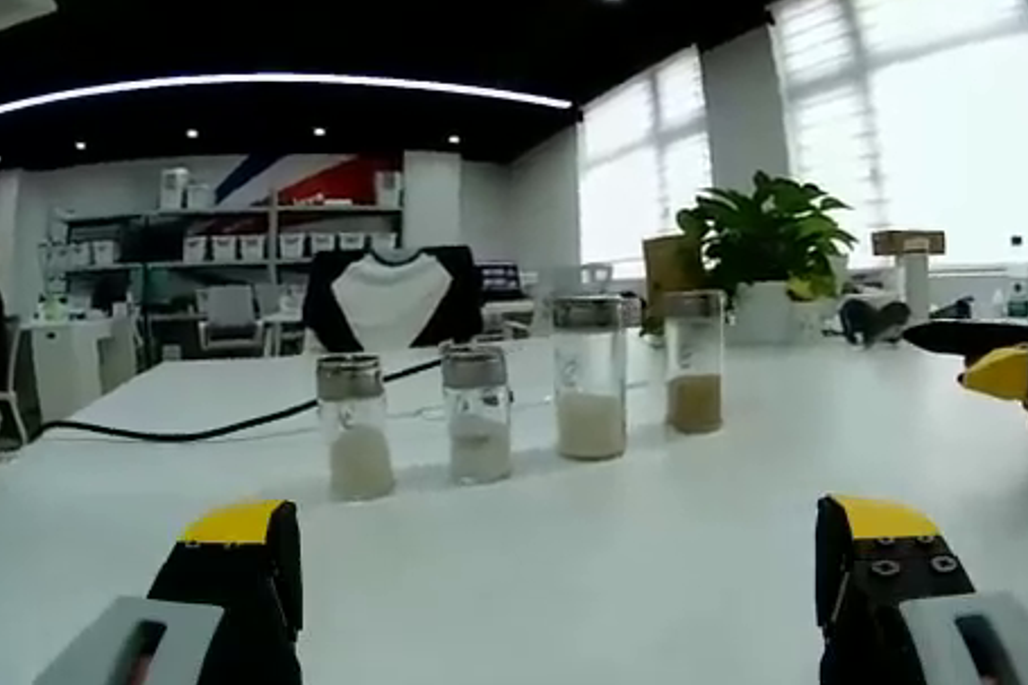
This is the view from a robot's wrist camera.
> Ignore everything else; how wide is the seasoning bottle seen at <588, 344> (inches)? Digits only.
2
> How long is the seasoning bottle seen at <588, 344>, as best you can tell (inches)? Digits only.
5
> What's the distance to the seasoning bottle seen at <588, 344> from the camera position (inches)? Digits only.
13
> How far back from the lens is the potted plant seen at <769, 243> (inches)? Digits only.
35
